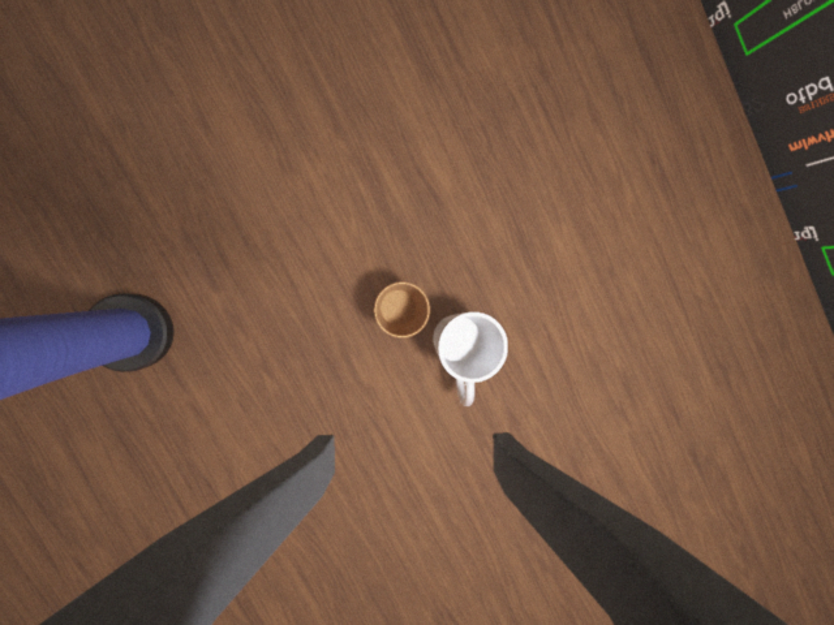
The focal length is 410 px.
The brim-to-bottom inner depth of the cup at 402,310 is 64 millimeters.
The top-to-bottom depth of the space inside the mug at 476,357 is 79 millimeters.
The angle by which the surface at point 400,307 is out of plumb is 90 degrees.
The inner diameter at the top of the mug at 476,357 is 69 millimeters.
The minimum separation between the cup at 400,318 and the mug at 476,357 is 19 millimeters.
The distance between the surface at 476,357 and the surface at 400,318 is 106 millimeters.
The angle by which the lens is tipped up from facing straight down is 7 degrees.
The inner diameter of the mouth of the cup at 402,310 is 57 millimeters.
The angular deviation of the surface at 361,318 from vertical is 90 degrees.
